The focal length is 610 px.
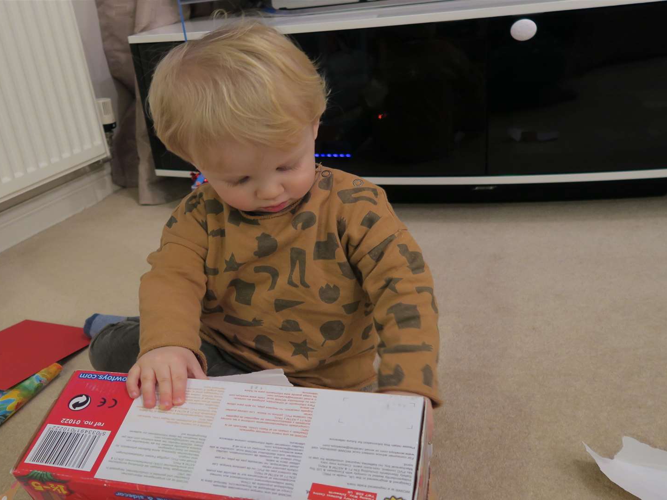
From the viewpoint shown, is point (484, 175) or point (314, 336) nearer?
point (314, 336)

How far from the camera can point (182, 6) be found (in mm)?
1545

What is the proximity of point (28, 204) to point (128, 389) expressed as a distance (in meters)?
1.15

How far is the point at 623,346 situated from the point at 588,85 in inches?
23.2

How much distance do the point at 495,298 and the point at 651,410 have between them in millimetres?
326

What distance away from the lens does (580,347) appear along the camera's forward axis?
37.4 inches

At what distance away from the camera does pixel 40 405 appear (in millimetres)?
890

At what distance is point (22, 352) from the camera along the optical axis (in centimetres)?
98

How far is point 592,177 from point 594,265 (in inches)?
10.0

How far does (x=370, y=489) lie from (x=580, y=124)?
42.8 inches

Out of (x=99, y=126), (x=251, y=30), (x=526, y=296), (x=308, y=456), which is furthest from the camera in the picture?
(x=99, y=126)

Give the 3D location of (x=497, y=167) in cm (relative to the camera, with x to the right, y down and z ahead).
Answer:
(36, -18, 137)

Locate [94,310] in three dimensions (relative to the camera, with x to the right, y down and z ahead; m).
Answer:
(-0.46, 0.12, 1.14)

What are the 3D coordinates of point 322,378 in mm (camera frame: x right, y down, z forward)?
(-15, 165, 780)

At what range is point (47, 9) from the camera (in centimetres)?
135

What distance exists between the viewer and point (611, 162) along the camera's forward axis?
4.38 ft

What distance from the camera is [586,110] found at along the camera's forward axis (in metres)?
1.30

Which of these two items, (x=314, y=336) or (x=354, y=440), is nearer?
(x=354, y=440)

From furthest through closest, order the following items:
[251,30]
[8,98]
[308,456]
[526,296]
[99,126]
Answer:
[99,126] → [8,98] → [526,296] → [251,30] → [308,456]

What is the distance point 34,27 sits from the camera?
52.4 inches

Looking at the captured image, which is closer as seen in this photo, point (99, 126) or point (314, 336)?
point (314, 336)

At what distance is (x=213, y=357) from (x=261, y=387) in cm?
26

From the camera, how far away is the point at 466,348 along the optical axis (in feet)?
3.16
